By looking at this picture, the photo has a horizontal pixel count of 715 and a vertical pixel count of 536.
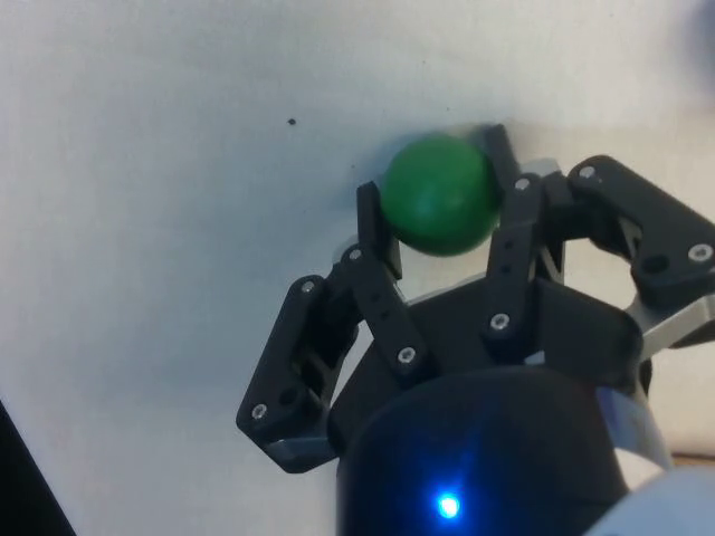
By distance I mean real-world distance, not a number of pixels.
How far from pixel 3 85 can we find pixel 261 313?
140 millimetres

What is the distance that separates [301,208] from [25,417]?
0.22m

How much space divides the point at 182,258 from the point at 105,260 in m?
0.04

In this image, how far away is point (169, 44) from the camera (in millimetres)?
236

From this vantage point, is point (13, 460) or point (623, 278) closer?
point (623, 278)

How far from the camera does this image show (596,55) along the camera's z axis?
0.23 meters

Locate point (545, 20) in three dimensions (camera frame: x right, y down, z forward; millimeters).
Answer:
(60, -84, 223)

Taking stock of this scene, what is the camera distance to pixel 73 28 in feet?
0.77

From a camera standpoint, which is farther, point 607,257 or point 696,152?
point 607,257

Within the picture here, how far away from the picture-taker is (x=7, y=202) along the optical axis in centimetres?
28.6

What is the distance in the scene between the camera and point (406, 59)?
234 millimetres

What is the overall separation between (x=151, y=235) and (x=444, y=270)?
127 mm

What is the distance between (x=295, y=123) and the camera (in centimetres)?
25.3

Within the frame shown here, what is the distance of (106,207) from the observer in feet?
0.93

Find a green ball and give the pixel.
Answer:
(437, 191)

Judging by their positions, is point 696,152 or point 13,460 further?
point 13,460

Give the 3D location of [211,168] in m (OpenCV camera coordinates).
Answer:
(-0.058, -0.044, 0.268)

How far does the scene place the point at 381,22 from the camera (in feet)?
0.74
